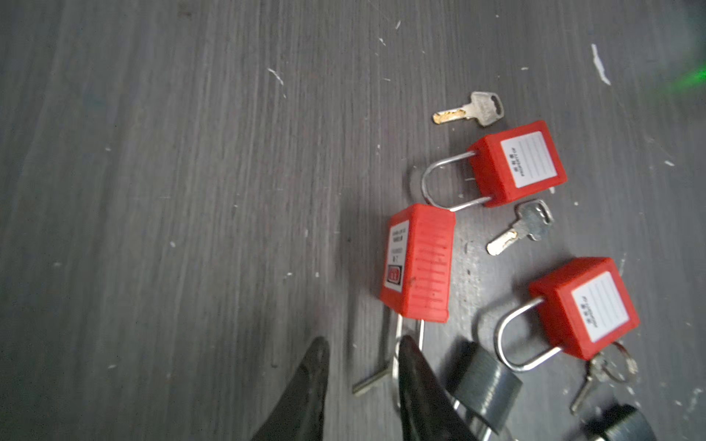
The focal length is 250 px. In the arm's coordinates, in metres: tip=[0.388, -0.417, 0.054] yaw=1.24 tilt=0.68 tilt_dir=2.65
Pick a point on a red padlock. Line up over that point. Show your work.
Red padlock: at (582, 302)
Going straight down, the gripper lands at: (350, 328)
Gap right in the image ≈ 0.126 m
Gap up in the image ≈ 0.012 m
Image right, in the arm's axes = (cos(yaw), sin(yaw)) = (cos(1.24), sin(1.24)) = (0.325, 0.946)
Image up, in the arm's axes = (-sin(yaw), cos(yaw)) = (-0.946, 0.325)
Move = gap right * image right + gap up * image up = 0.126 * (0.325, 0.946) + 0.012 * (-0.946, 0.325) = (0.030, 0.123) m
Goal = tip + move = (0.388, -0.417) + (0.030, 0.123) = (0.418, -0.294) m
Distance to move = sqrt(0.030^2 + 0.123^2) = 0.127 m
Already lined up (within 0.02 m)? 0.127 >= 0.02, so no
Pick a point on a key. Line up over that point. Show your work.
Key: at (535, 219)
Going straight down, the gripper lands at: (350, 328)
Gap right in the image ≈ 0.121 m
Gap up in the image ≈ 0.058 m
Image right, in the arm's axes = (cos(yaw), sin(yaw)) = (cos(1.24), sin(1.24)) = (0.325, 0.946)
Image up, in the arm's axes = (-sin(yaw), cos(yaw)) = (-0.946, 0.325)
Move = gap right * image right + gap up * image up = 0.121 * (0.325, 0.946) + 0.058 * (-0.946, 0.325) = (-0.016, 0.133) m
Goal = tip + move = (0.388, -0.417) + (-0.016, 0.133) = (0.372, -0.284) m
Distance to move = sqrt((-0.016)^2 + 0.133^2) = 0.134 m
Already lined up (within 0.02 m)? 0.134 >= 0.02, so no
